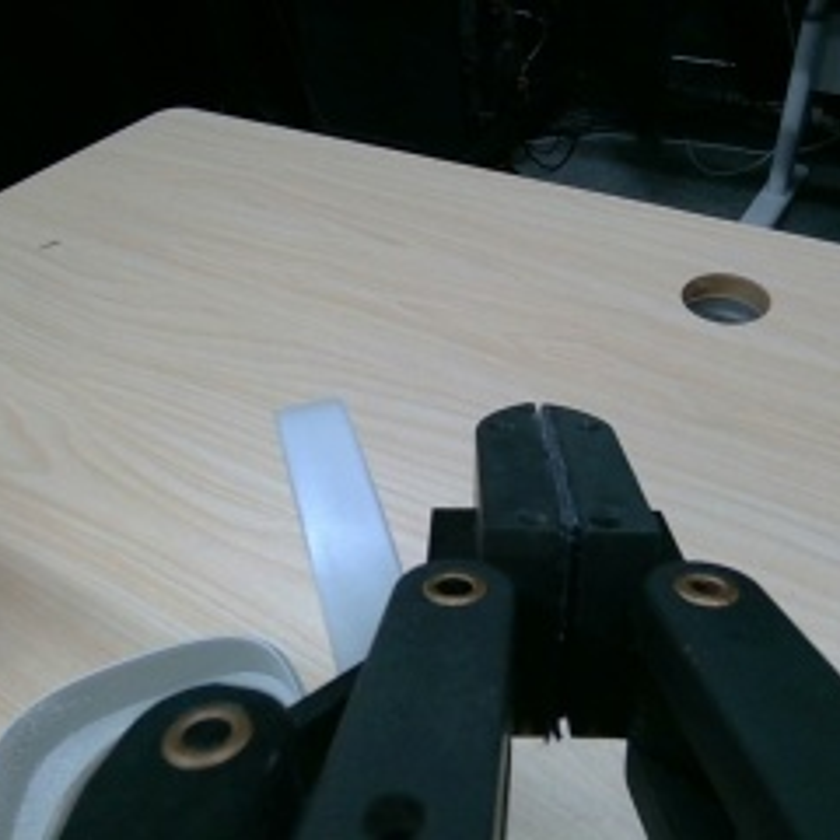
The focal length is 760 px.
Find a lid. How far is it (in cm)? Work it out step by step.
Location: (334, 526)
Opposite edges: (306, 541), (383, 521)
Apparent size = sqrt((383 - 306)^2 + (541 - 521)^2) = 80 px
Real size: about 1.1 cm
Depth = focal length * real size / apparent size = 760 * 1.1 / 80 = 10.5 cm
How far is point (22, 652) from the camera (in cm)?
30.3
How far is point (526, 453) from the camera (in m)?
0.10
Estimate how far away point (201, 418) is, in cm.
39.4
